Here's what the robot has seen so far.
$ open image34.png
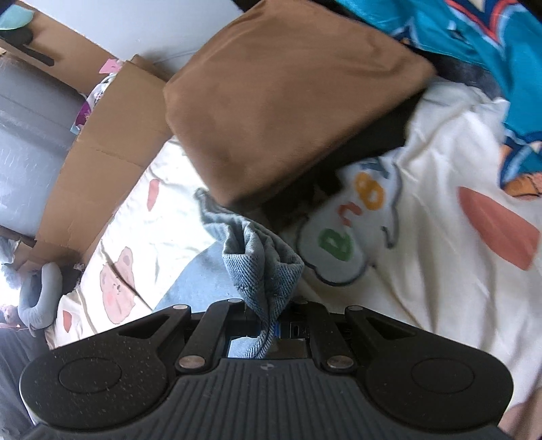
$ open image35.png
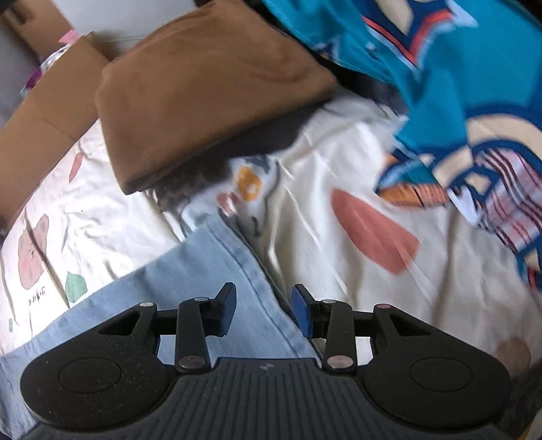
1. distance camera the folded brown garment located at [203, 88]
From where the picture was taken, the folded brown garment located at [203, 88] is about 23.6 centimetres away.
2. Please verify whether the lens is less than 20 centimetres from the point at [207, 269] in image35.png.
No
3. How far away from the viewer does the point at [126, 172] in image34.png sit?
The distance from the camera to the point at [126, 172] in image34.png is 55.5 centimetres.
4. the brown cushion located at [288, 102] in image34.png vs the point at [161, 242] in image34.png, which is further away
When the brown cushion located at [288, 102] in image34.png and the point at [161, 242] in image34.png are compared by camera distance, the farther is the point at [161, 242] in image34.png.
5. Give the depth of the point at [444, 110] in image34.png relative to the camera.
From the lens, the point at [444, 110] in image34.png is about 19.4 centimetres away.
